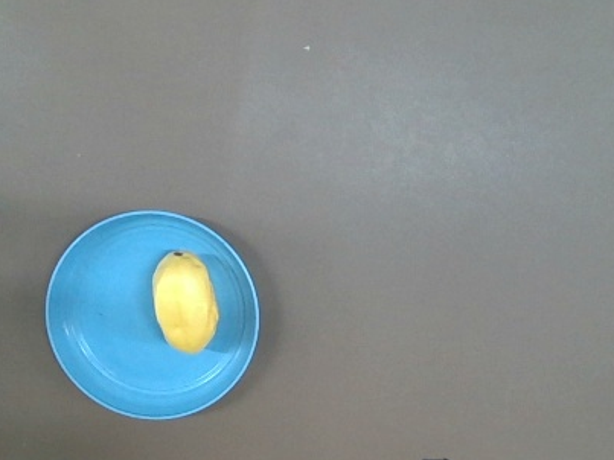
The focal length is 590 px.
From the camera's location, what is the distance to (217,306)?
52.1cm

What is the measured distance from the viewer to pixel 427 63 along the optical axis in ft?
1.780

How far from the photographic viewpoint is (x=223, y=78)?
1.770ft

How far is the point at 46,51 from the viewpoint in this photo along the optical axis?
1.748ft

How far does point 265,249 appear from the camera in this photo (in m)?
0.556

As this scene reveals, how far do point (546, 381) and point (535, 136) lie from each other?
9.29 inches

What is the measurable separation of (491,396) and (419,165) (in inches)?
9.32

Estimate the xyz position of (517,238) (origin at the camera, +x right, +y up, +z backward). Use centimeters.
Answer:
(19.7, -0.8, -56.0)

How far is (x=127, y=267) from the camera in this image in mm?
549

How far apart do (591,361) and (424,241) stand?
0.669 ft

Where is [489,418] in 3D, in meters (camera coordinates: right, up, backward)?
(0.180, -0.185, -0.577)

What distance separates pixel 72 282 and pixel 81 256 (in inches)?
1.07

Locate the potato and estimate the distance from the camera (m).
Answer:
(185,302), 0.494 m

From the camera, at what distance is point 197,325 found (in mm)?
499

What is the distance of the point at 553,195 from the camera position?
0.557 metres
